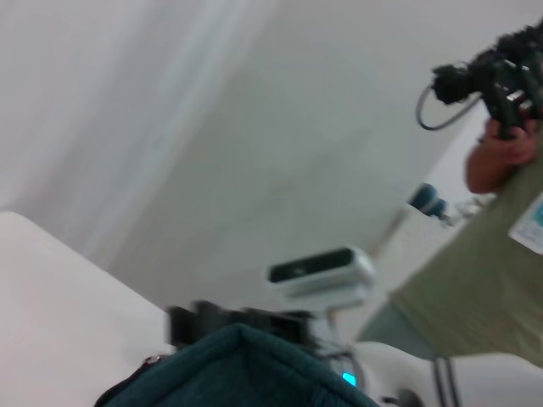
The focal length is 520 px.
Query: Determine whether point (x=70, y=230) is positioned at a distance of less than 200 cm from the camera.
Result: Yes
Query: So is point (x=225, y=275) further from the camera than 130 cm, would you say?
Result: Yes
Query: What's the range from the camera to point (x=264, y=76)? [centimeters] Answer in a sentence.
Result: From the lens, point (x=264, y=76) is about 157.4 cm away.
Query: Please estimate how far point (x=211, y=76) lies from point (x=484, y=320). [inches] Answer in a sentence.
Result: In the real scene, point (x=211, y=76) and point (x=484, y=320) are separated by 34.4 in, point to point.
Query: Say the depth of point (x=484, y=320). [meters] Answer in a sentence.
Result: Seen from the camera, point (x=484, y=320) lies at a depth of 0.862 m.
